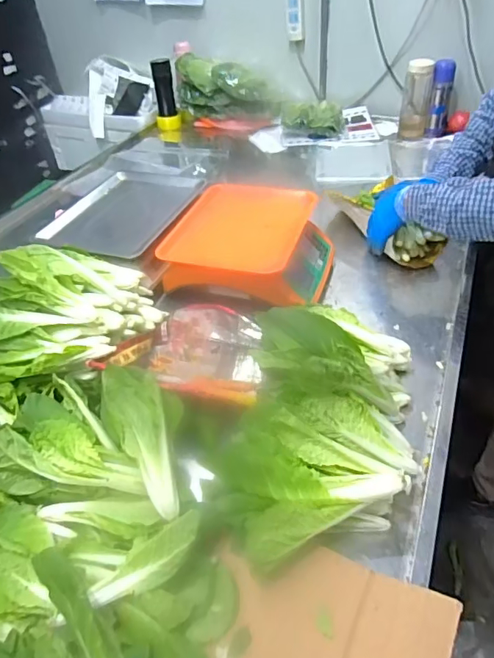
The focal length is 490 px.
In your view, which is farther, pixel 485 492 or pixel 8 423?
pixel 485 492

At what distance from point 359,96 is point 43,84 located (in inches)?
47.86

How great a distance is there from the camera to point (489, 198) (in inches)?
29.80

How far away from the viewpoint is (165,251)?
848mm

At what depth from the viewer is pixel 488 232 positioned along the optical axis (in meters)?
0.78

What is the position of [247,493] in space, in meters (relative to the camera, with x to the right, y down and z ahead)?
(0.000, 0.184, 0.556)

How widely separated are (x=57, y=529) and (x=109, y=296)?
1.148 ft

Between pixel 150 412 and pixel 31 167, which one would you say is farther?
pixel 31 167

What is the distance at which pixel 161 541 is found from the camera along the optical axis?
524mm

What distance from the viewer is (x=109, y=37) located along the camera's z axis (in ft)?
5.41

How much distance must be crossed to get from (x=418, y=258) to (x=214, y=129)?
93.4cm

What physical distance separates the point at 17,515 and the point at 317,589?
338mm

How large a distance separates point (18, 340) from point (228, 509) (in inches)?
15.14

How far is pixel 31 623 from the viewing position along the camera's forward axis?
49.7cm

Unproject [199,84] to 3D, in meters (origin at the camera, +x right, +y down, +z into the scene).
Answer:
(-0.149, -0.765, 1.483)

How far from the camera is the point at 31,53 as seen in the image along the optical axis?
176.1 cm

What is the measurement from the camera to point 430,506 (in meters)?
0.60

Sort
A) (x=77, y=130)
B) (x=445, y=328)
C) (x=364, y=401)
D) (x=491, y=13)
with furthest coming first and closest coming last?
(x=77, y=130) → (x=491, y=13) → (x=445, y=328) → (x=364, y=401)

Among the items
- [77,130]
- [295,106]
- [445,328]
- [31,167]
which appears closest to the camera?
[445,328]

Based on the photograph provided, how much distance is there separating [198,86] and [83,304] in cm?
105.4

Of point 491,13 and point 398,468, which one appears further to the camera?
point 491,13

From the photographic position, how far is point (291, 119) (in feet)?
4.57

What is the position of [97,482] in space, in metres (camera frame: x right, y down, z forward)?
(-0.179, 0.182, 0.582)
